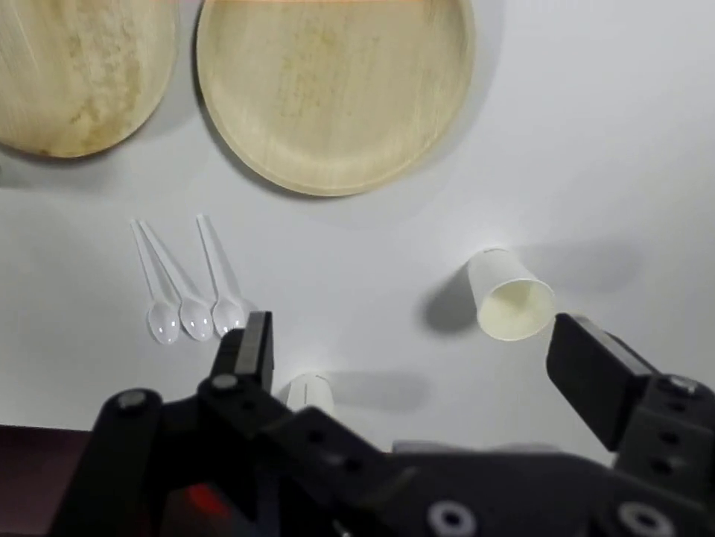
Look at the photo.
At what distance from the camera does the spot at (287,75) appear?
50.1 cm

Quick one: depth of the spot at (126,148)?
52.8 cm

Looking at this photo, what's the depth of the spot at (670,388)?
12.4 cm

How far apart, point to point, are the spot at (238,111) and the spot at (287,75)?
5.7 cm

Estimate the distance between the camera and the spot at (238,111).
50.8 cm

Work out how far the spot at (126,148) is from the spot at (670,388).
52.1 cm

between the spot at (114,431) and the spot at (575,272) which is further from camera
the spot at (575,272)

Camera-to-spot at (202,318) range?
63.1 cm

